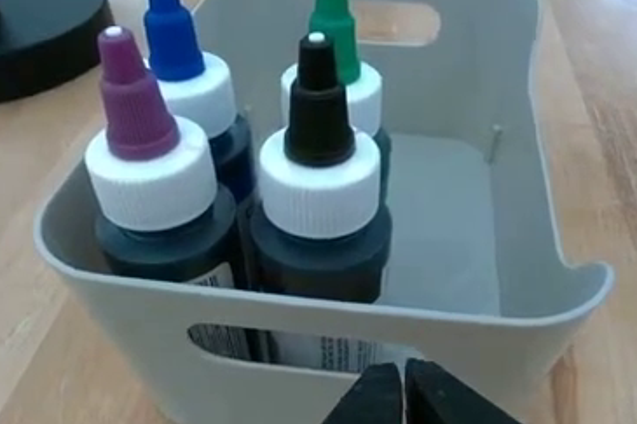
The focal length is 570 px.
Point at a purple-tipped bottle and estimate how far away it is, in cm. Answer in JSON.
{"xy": [168, 236], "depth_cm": 13.9}
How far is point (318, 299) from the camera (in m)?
0.125
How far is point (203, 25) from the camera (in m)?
0.236
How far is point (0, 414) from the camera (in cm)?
19.0
